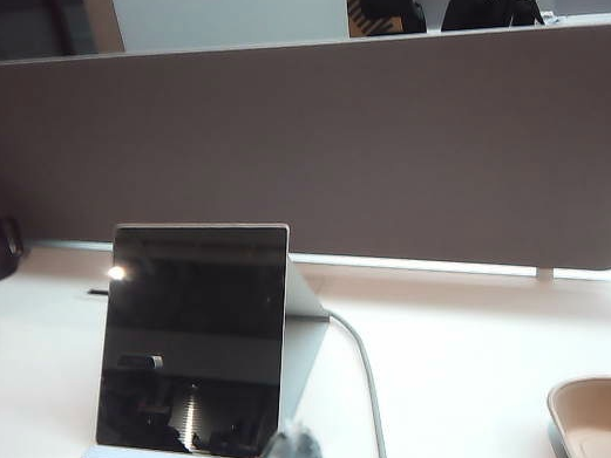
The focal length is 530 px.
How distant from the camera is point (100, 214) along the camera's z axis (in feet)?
3.067

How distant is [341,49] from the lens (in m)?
0.660

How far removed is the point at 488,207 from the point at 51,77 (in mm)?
662

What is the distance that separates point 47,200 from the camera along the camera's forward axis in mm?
959

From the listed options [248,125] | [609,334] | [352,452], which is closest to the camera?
[352,452]

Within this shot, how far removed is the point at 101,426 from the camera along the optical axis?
1.831 ft

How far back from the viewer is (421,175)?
70.5cm

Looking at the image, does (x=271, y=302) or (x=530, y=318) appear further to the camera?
(x=530, y=318)

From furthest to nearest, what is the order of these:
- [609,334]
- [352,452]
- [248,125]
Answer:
[248,125] > [609,334] > [352,452]

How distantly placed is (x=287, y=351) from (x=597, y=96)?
1.538ft

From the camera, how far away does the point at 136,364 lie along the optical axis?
1.847 feet

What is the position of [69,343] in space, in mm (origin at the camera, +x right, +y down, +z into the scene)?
(-316, 155, 742)

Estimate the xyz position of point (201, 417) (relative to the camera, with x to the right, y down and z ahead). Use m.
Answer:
(-0.102, 0.186, 0.533)

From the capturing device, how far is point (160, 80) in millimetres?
765

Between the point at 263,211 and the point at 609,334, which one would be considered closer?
the point at 609,334

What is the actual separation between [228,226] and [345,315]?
9.44 inches

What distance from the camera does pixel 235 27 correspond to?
176.6cm

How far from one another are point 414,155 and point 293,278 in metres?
0.242

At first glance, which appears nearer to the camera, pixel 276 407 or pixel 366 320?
pixel 276 407

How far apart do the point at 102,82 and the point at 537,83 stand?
0.594 meters

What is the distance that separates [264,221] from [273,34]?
115.0 cm

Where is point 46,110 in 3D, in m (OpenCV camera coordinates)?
(-0.399, -0.183, 0.859)

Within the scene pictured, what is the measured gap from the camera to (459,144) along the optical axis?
2.197ft
